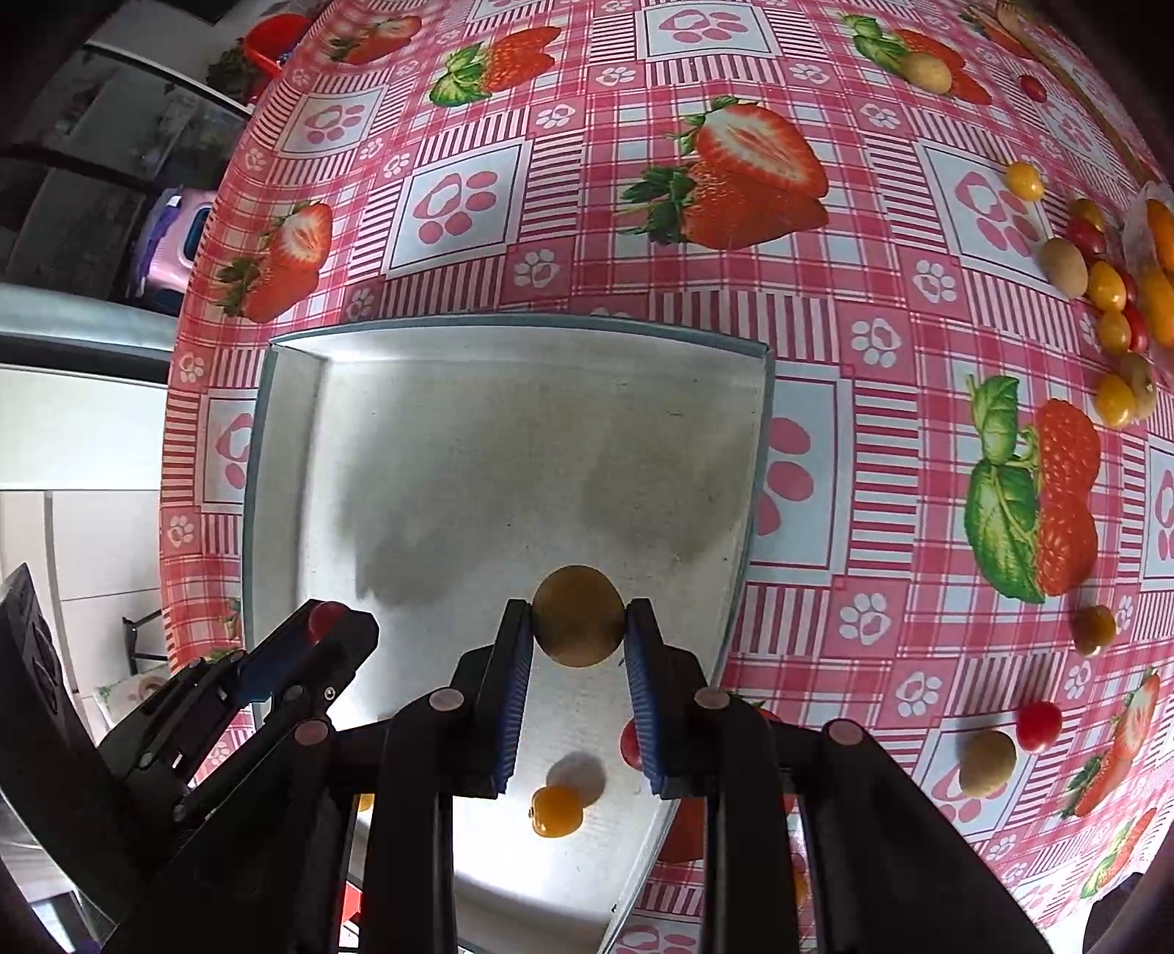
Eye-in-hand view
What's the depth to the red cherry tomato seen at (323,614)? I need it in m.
About 0.160 m from the camera.
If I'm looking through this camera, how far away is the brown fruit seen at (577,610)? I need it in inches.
4.3 in from the camera.
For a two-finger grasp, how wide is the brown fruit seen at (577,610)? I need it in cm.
Somewhere near 2.4 cm.
